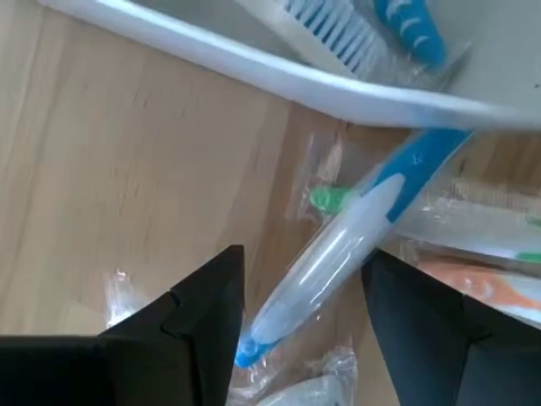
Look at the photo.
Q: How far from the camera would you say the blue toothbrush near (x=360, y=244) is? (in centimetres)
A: Maybe 9.8 centimetres.
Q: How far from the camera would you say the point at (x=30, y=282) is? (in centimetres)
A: Maybe 12.3 centimetres.
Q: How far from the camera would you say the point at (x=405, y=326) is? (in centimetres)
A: Maybe 7.9 centimetres.
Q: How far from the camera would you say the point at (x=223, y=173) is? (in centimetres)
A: Maybe 11.5 centimetres.
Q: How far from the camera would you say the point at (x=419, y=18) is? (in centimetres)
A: Maybe 8.9 centimetres.
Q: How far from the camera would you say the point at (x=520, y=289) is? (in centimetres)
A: Maybe 10.4 centimetres.
